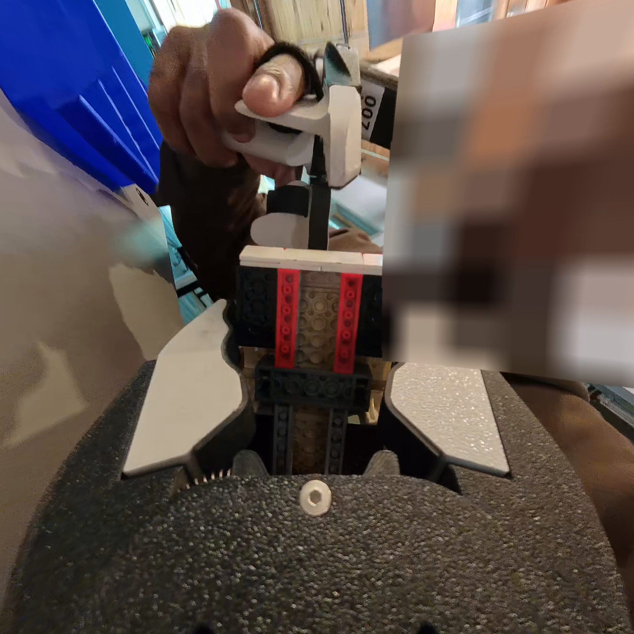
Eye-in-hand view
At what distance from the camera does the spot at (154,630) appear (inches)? It's 1.4 in away.
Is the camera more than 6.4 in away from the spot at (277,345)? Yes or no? No.
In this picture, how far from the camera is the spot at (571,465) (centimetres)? Looks like 23.6 cm.
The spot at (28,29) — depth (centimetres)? 21.9 cm or so.
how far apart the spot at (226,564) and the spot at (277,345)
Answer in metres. Just about 0.072 m.
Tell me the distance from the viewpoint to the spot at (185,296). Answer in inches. Approximately 122.8 in.
